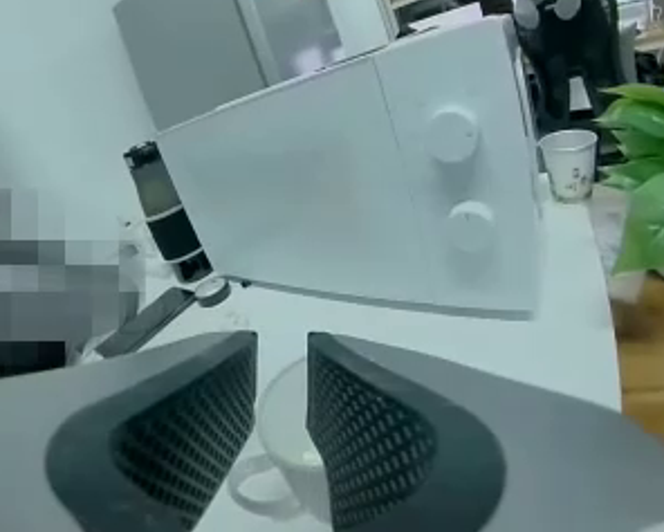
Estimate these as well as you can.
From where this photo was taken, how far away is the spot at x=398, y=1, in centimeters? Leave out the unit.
235.5

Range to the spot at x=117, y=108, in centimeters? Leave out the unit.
89.1

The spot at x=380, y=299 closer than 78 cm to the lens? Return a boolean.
true

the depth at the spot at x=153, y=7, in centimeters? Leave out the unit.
70.6

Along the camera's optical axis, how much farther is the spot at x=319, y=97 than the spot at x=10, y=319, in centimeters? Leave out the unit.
15.5

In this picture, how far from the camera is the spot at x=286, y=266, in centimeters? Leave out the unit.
42.5

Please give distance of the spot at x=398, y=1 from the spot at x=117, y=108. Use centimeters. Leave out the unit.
265.6

